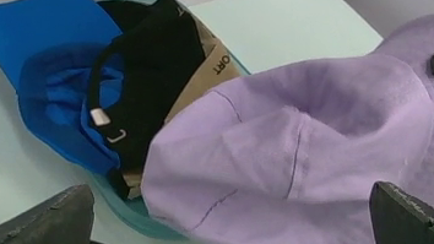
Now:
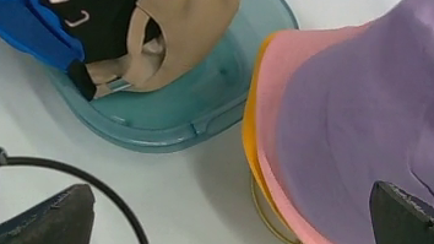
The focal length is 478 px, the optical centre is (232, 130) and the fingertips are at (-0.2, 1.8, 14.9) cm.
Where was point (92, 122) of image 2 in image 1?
[125, 216]
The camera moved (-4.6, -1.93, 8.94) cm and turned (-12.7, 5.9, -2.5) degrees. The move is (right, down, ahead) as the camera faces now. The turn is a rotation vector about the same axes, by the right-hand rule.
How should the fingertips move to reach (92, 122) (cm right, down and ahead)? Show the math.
Match in image 1: (125, 216)
Lens distortion: small
Corrected for the turn = (125, 216) rotated by (12.7, -5.9, 2.5) degrees = (72, 104)
Parallax in x = 72 − 92 = -20 px
Pixels from centre = 72 − 232 = -160 px
Depth = (focal length × move right − pixels from centre × move ahead) / parallax = (478 × (-4.6) − (-160) × 8.94) / (-20) = (-2198.8 − (-1430.4)) / (-20) = -768.4 / (-20) = 38.4 cm
Right of the camera = (x − centre x) × depth / focal length = (92 − 232) × 38.4 / 478 = -11.2 cm
Down from the camera = (y − centre y) × depth / focal length = (122 − 130) × 38.4 / 478 = -0.6 cm
Offset = (right, down, depth) − fingertips = (-11.2, -0.6, 38.4) − (-0.2, 1.8, 14.9) = (-11.0, -2.4, 23.5) cm
Between the fingers? no
